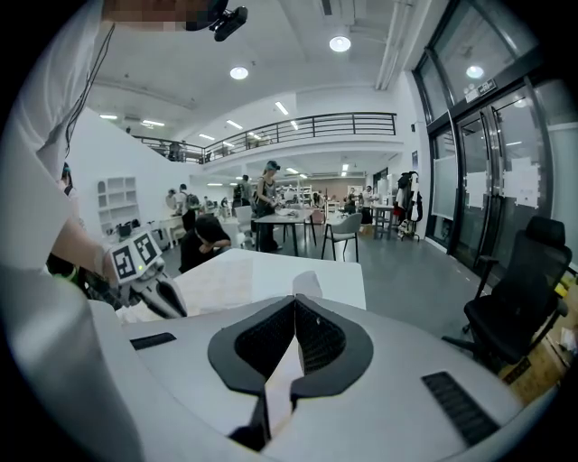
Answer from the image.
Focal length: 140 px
From the camera's viewpoint, the farther of the spot at x=296, y=265 and the spot at x=342, y=180 is the spot at x=342, y=180.
The spot at x=256, y=107 lies at a distance from the spot at x=344, y=115 of about 12.5 feet.
From the viewpoint of this photo, the spot at x=256, y=107 is 15.4 feet away.
In camera coordinates, the spot at x=344, y=115 has a depth of 12.0 feet.
From the lens, the spot at x=302, y=151 is about 13.6 feet away.
The depth of the spot at x=297, y=122 is 13.6 feet.
The spot at x=169, y=234 appears at a camera distance of 9.3 feet.
